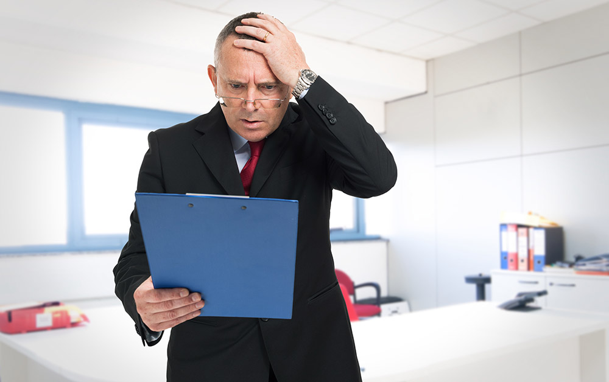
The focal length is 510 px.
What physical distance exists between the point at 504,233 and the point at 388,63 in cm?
222

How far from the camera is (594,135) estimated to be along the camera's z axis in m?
4.32

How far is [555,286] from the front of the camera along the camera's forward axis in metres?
4.13

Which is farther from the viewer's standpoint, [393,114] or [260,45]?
[393,114]

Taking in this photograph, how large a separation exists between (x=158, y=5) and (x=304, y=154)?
3447mm

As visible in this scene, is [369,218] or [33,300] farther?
[369,218]

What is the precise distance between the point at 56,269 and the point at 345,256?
3048 mm

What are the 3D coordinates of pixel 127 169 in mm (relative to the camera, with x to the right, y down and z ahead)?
(-1617, -198, 4625)

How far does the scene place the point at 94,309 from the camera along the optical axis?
2822 millimetres

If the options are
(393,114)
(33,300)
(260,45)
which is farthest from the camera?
(393,114)

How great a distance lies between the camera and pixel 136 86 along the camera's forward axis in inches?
178

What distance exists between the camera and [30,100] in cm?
415

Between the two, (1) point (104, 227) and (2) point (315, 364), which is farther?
(1) point (104, 227)

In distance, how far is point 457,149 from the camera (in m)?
5.51

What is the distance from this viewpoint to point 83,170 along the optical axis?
4.39 metres

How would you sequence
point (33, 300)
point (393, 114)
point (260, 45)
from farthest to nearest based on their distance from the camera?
point (393, 114)
point (33, 300)
point (260, 45)

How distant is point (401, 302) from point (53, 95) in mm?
4265

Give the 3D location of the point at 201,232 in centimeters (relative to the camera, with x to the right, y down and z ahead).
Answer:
(-18, 7, 86)

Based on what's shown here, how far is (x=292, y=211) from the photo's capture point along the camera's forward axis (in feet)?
2.76

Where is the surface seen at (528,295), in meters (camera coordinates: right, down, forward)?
(1.33, 0.62, 3.00)

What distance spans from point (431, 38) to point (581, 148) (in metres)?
1.75

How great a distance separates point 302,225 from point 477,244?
181 inches

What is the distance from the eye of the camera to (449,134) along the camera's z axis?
5598 millimetres
